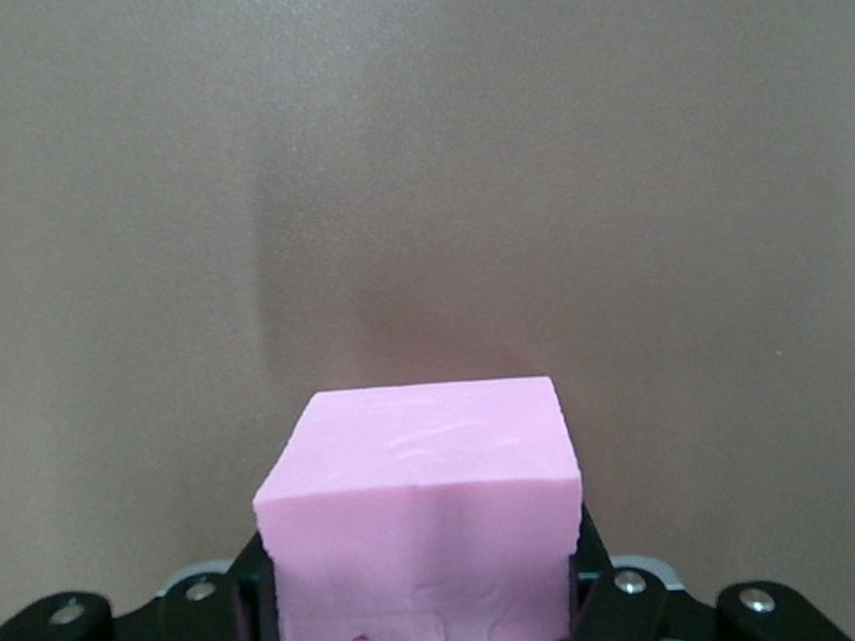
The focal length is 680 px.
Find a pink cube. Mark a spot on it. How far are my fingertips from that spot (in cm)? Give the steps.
Where the fingertips would meet: pixel (432, 517), depth ≈ 16.4 cm
Pink cube: pixel (421, 505), depth ≈ 11.9 cm
Forward = object depth - fingertip depth = 11.9 - 16.4 = -4.5 cm
Right of the fingertips ≈ 0.1 cm
Down from the fingertips ≈ -1.9 cm
Straight-line distance = √(forward² + right² + down²) = √((-4.5)² + 0.1² + (-1.9)²) = 4.9 cm
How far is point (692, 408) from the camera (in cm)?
18.2
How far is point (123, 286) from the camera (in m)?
0.17
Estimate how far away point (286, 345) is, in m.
0.18
